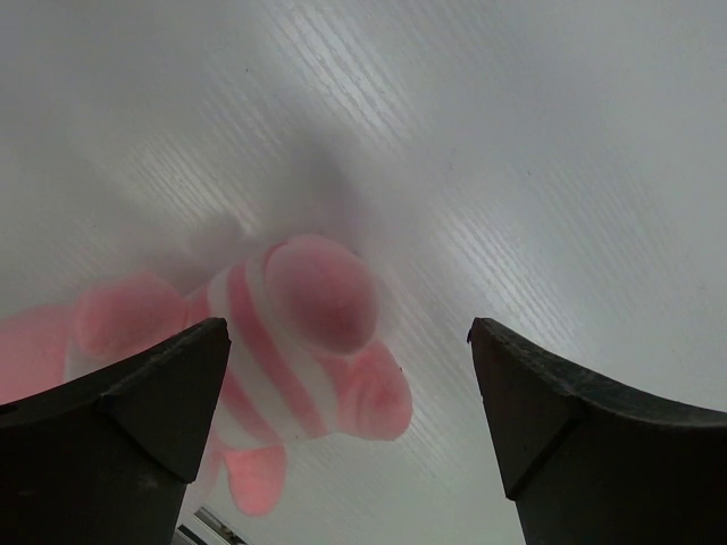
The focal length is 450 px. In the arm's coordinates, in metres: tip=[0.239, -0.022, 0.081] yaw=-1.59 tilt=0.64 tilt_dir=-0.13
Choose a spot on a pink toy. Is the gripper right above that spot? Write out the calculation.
Pink toy: pixel (311, 375)
Where the gripper would land: (348, 319)
Offset right in the image ~ -0.014 m
Offset up in the image ~ -0.026 m
Image right, in the arm's axes = (cos(yaw), sin(yaw)) = (cos(-1.59), sin(-1.59)) = (-0.019, -1.000)
Image up, in the arm's axes = (-sin(yaw), cos(yaw)) = (1.000, -0.019)
Move = offset right * image right + offset up * image up = -0.014 * (-0.019, -1.000) + (-0.026) * (1.000, -0.019) = (-0.026, 0.014) m
New position = tip + move = (0.239, -0.022) + (-0.026, 0.014) = (0.213, -0.008) m
Length of the move = sqrt((-0.026)**2 + 0.014**2) = 0.030 m
Lined up (within 0.02 m)? 0.030 >= 0.02, so no
